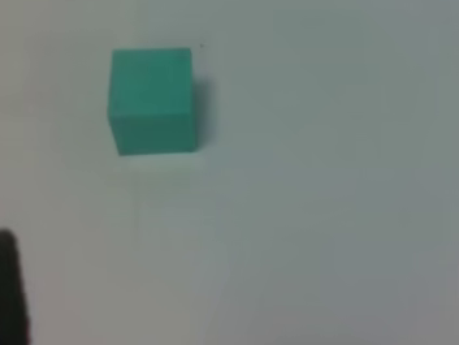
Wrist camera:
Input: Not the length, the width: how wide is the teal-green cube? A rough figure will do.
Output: 0.04 m.
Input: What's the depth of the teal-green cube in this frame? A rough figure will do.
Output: 0.39 m.
